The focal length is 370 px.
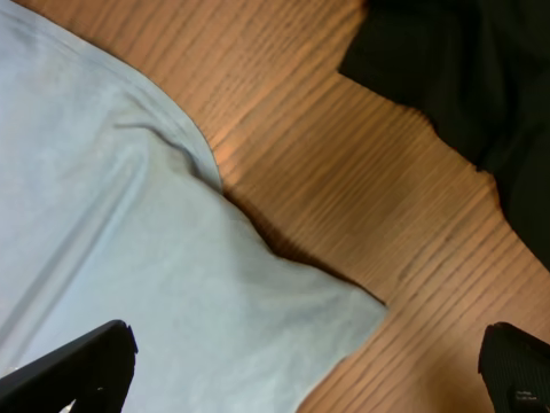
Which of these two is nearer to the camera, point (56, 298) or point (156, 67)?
point (156, 67)

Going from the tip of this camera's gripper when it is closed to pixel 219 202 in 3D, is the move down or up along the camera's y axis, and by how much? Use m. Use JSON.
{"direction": "up", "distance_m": 0.037}

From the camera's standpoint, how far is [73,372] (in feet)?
0.25

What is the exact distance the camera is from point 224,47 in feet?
0.82

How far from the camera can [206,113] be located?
0.848ft

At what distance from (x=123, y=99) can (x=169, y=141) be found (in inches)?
1.60

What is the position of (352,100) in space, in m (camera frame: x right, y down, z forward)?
(0.053, -0.073, 0.251)

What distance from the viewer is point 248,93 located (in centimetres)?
25.4

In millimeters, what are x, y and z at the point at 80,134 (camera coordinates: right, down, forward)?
(-132, -49, 265)

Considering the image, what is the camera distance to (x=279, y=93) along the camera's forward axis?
0.25 metres

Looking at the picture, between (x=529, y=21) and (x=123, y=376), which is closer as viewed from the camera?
(x=123, y=376)

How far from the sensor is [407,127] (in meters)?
0.25

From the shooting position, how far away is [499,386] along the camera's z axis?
8.3 cm

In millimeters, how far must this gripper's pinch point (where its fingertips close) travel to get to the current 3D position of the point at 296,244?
180

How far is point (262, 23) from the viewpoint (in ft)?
0.80

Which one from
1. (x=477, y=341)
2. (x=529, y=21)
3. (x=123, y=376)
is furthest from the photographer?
(x=477, y=341)

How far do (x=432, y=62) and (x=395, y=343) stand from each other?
0.688ft

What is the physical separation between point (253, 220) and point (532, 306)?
0.749 ft

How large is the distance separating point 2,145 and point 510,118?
339 millimetres

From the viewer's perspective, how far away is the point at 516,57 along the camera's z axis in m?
0.21

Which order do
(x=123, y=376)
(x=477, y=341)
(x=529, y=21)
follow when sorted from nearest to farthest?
(x=123, y=376)
(x=529, y=21)
(x=477, y=341)

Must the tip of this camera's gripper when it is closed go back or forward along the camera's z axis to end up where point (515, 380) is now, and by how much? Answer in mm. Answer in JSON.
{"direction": "back", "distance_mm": 18}

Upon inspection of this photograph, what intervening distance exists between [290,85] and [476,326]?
23.3 centimetres

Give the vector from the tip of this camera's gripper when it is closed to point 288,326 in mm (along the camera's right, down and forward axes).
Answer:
(2, 57, 190)

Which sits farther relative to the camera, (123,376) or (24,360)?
(24,360)

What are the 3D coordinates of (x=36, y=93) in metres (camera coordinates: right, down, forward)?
(-0.159, -0.076, 0.261)

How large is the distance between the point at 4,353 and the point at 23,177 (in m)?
0.14
